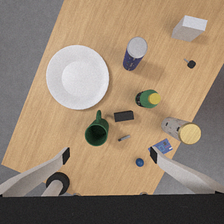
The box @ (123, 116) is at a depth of 39 centimeters.
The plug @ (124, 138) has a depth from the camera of 44 centimeters.
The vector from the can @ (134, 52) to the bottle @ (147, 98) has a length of 12 centimeters.
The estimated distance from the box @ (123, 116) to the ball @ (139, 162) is 19 centimeters.
